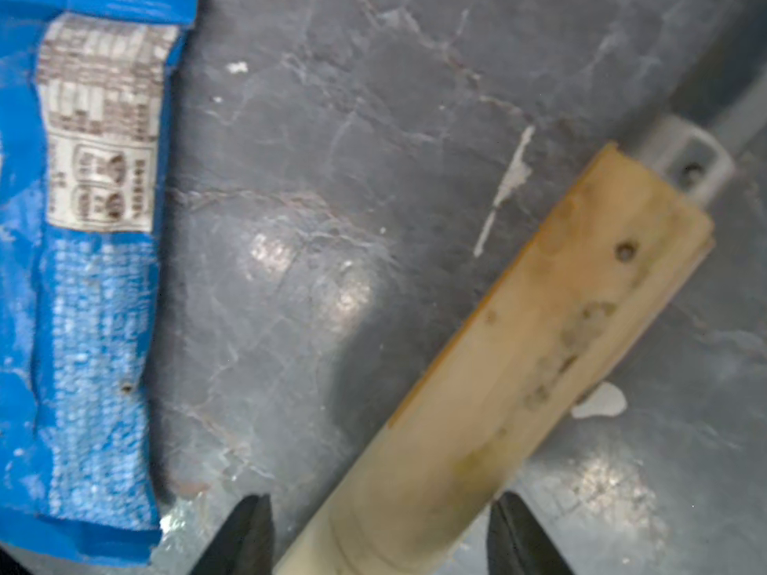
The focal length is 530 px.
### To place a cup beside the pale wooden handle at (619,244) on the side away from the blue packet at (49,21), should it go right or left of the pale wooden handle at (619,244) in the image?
right

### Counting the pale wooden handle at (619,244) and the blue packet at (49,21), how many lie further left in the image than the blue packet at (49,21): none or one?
none

